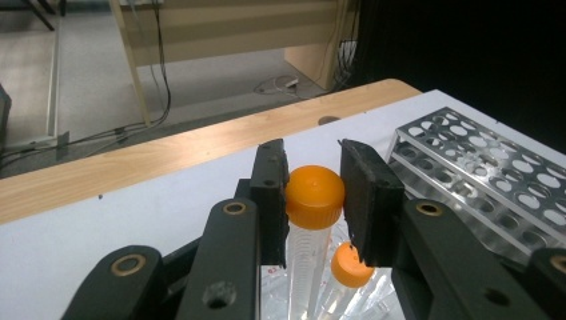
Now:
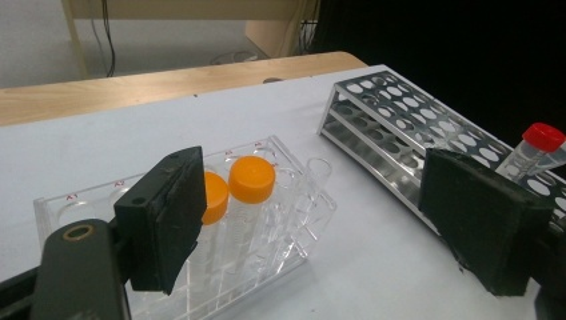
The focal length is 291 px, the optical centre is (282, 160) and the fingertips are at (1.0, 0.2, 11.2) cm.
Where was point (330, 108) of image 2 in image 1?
[392, 152]
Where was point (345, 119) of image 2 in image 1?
[407, 161]
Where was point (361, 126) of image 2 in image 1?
[425, 168]
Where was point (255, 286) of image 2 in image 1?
out of view
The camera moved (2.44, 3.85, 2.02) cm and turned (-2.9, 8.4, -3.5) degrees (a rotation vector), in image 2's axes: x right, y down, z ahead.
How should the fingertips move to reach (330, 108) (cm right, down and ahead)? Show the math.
Match in image 1: (392, 152)
Lens distortion: small
Corrected for the turn = (392, 152) rotated by (2.9, -8.4, 3.5) degrees = (346, 143)
Disparity in y = 143 - 108 = 35 px
Pixels from centre = 143 - 160 = -17 px
Depth = (focal length × move down - pixels from centre × move ahead) / disparity = (291 × 3.85 - (-17) × 2.02) / 35 = (1120.35 - (-34.34)) / 35 = 1154.69 / 35 = 33.0 cm
Right of the camera = (x - centre x) × depth / focal length = (330 - 282) × 33.0 / 291 = 5.4 cm
Down from the camera = (y - centre y) × depth / focal length = (108 - 160) × 33.0 / 291 = -5.9 cm
Offset = (right, down, depth) - fingertips = (5.4, -5.9, 33.0) - (1.0, 0.2, 11.2) = (4.4, -6.1, 21.8) cm
Between the fingers? no
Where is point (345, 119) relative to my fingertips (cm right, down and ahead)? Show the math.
Match in image 1: (407, 161)
Lens distortion: small
Corrected for the turn = (407, 161) rotated by (2.9, -8.4, 3.5) degrees = (359, 153)
Disparity in y = 153 - 119 = 34 px
Pixels from centre = 153 - 160 = -7 px
Depth = (focal length × move down - pixels from centre × move ahead) / disparity = (291 × 3.85 - (-7) × 2.02) / 34 = (1120.35 - (-14.14)) / 34 = 1134.49 / 34 = 33.4 cm
Right of the camera = (x - centre x) × depth / focal length = (345 - 282) × 33.4 / 291 = 7.2 cm
Down from the camera = (y - centre y) × depth / focal length = (119 - 160) × 33.4 / 291 = -4.7 cm
Offset = (right, down, depth) - fingertips = (7.2, -4.7, 33.4) - (1.0, 0.2, 11.2) = (6.2, -4.9, 22.2) cm
Between the fingers? no
